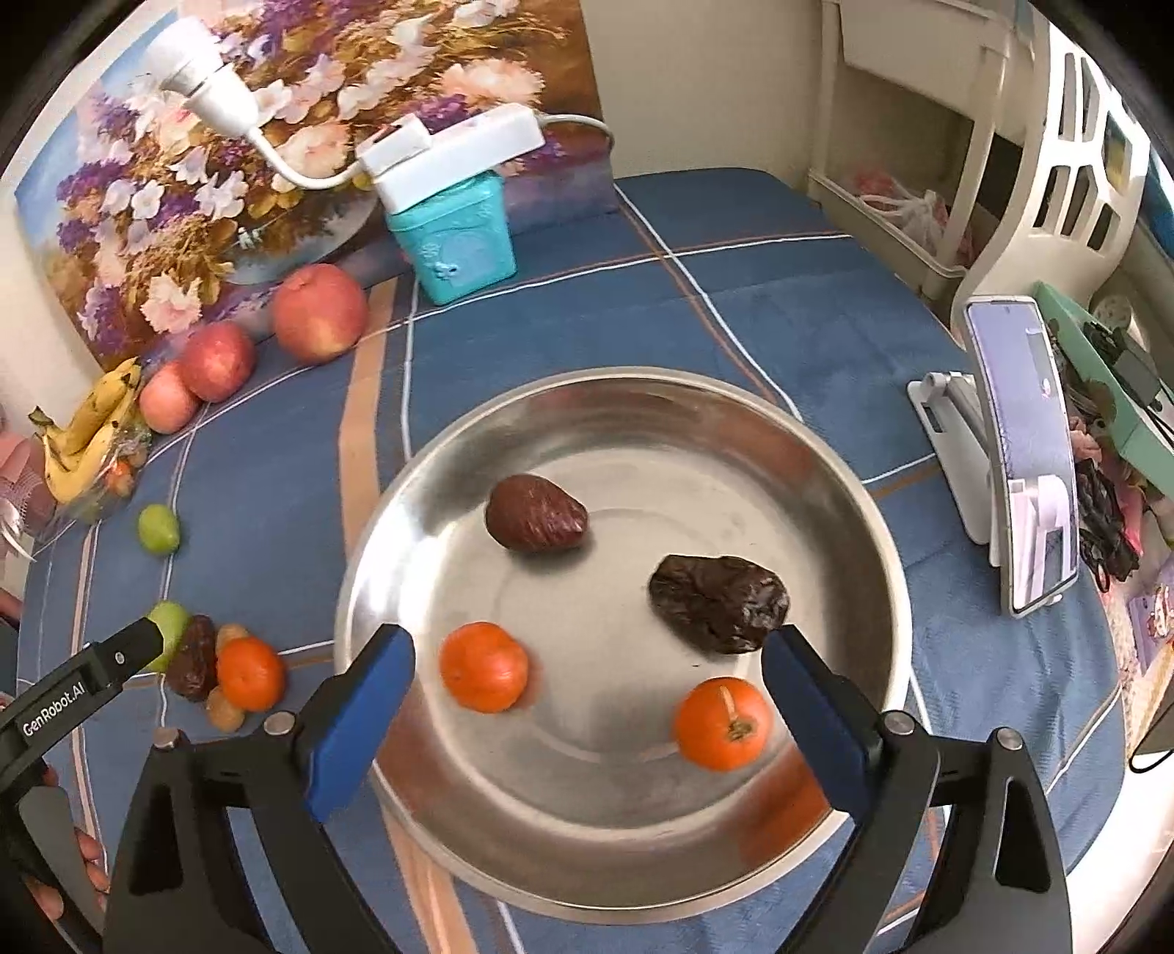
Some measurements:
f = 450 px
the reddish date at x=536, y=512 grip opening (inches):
2
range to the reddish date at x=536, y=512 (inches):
7
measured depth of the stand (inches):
8
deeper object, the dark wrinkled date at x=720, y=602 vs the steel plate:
steel plate
